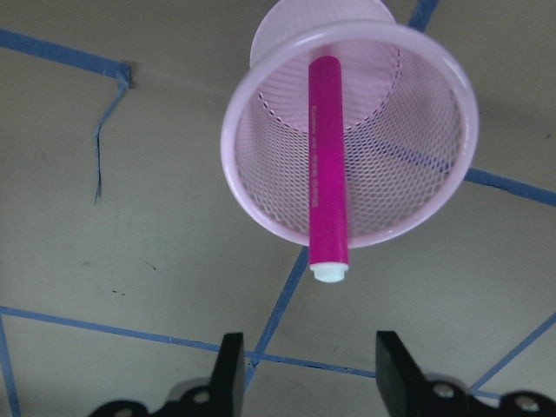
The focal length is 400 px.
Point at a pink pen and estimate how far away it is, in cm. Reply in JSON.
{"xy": [328, 255], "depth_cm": 15.0}
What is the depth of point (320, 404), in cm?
44.1
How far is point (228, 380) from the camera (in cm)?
12.1
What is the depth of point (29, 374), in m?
0.412
